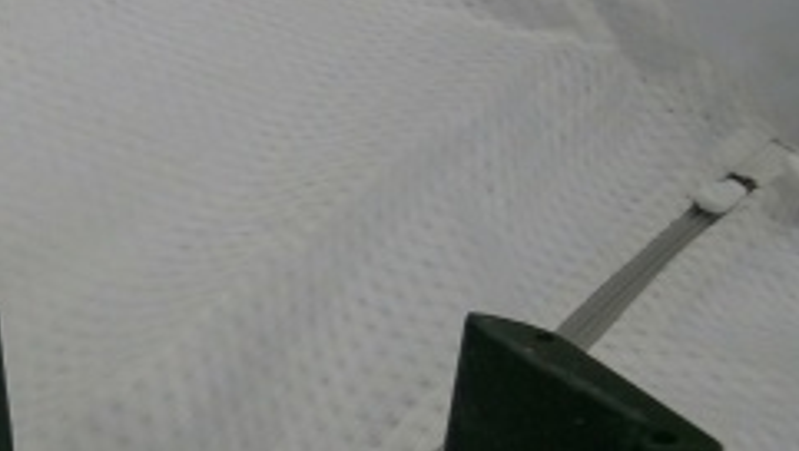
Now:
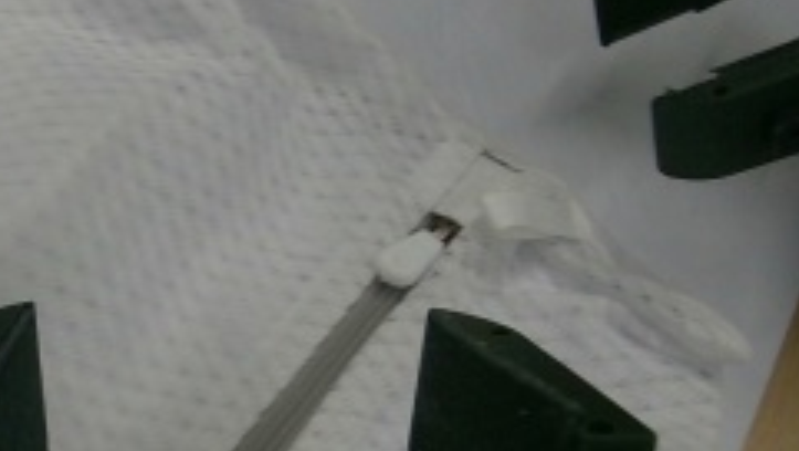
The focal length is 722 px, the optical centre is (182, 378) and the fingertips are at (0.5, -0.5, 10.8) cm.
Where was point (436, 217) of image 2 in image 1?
[737, 176]
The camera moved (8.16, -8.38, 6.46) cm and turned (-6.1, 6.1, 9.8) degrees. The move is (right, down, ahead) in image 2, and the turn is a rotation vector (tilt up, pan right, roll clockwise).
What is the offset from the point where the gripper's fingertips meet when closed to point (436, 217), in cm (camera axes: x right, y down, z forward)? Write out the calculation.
In image 1: (737, 176)
Lens distortion: small
With the camera's turn undone = (737, 176) rotated by (6.1, -6.1, -9.8) degrees = (597, 24)
Shift in y = 24 - 217 = -193 px
Pixels from centre = 24 - 378 = -354 px
Depth = (focal length × move down - pixels from centre × move ahead) / shift = (722 × (-8.38) - (-354) × 6.46) / (-193) = (-6050.36 - (-2286.84)) / (-193) = -3763.52 / (-193) = 19.5 cm
Right of the camera = (x - centre x) × depth / focal length = (436 - 182) × 19.5 / 722 = 6.9 cm
Down from the camera = (y - centre y) × depth / focal length = (217 - 378) × 19.5 / 722 = -4.3 cm
Offset = (right, down, depth) - fingertips = (6.9, -4.3, 19.5) - (0.5, -0.5, 10.8) = (6.4, -3.8, 8.7) cm
Is that point where the fingertips would close? no
